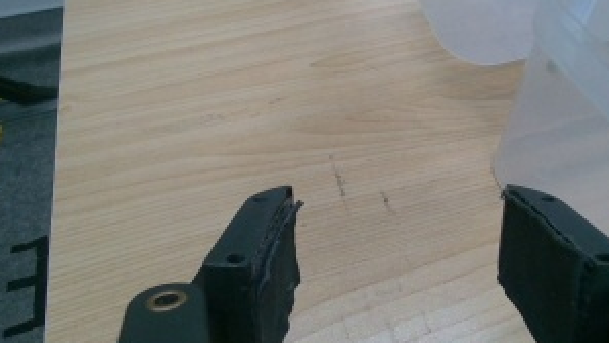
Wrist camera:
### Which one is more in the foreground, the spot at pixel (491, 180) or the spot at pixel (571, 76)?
the spot at pixel (571, 76)

